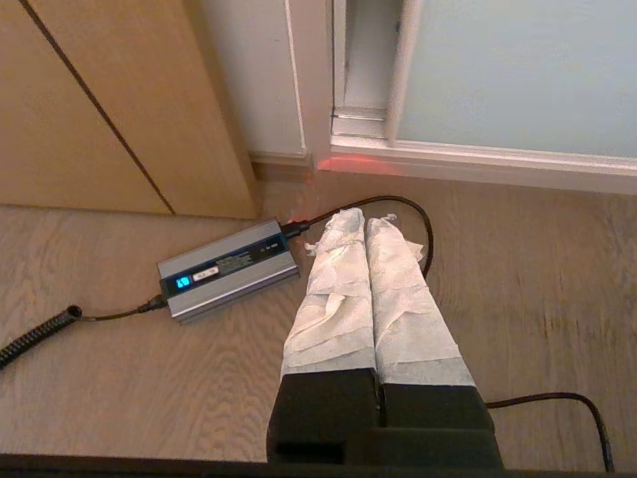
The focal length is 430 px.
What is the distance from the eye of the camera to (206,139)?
23.41 inches

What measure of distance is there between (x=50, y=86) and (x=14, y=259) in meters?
0.433

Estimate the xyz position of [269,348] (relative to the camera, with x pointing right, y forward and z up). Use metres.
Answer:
(-0.084, 0.717, -0.181)

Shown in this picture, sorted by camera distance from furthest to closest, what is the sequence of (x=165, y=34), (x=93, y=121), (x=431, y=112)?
(x=431, y=112) → (x=93, y=121) → (x=165, y=34)

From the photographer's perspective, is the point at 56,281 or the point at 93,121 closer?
the point at 93,121

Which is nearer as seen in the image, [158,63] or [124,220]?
[158,63]

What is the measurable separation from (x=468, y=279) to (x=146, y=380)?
0.569 m

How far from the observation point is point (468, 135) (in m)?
0.771

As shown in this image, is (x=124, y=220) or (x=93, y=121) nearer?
(x=93, y=121)

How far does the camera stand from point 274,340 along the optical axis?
720 millimetres

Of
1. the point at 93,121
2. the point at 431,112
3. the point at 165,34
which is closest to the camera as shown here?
the point at 165,34

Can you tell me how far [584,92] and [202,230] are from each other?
0.673 m

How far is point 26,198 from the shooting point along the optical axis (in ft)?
2.570

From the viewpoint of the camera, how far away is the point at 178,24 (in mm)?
429

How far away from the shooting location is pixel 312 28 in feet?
1.876

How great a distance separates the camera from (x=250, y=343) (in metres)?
0.721

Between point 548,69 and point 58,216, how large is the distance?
0.883m

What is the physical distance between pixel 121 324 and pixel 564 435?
733 millimetres

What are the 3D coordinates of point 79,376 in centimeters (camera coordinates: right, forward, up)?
(-39.5, 70.7, -22.6)

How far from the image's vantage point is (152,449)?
656 millimetres

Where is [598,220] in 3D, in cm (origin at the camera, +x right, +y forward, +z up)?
(52.1, 80.3, 3.5)

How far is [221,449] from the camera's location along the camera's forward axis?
65.2cm

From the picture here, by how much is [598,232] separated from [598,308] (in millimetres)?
149
